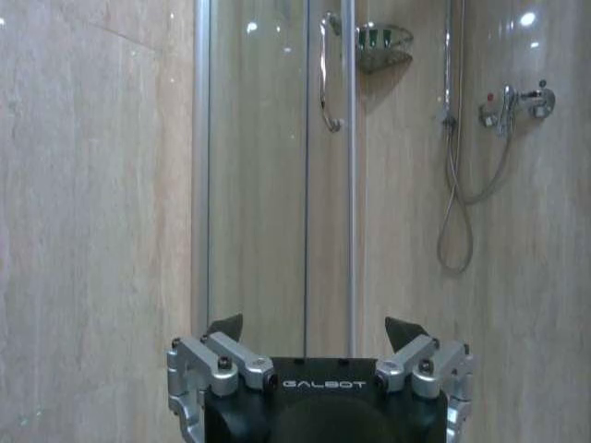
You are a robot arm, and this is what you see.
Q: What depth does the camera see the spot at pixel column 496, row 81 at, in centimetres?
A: 109.6
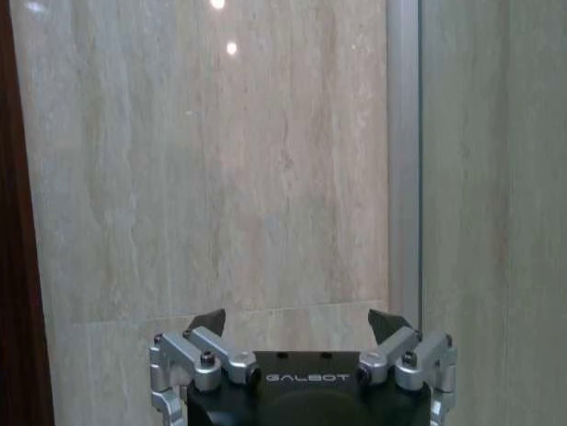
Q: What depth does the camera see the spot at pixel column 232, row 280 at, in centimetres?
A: 43.3
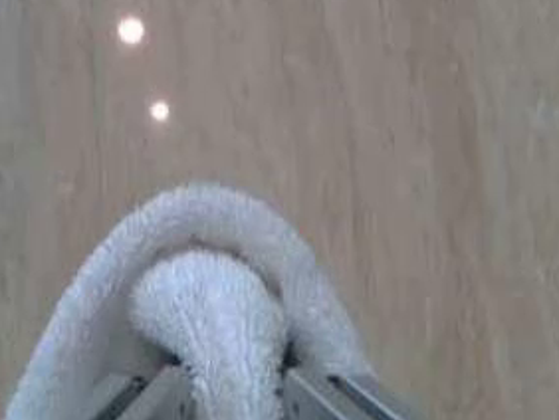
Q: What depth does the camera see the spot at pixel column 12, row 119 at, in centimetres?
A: 32.2
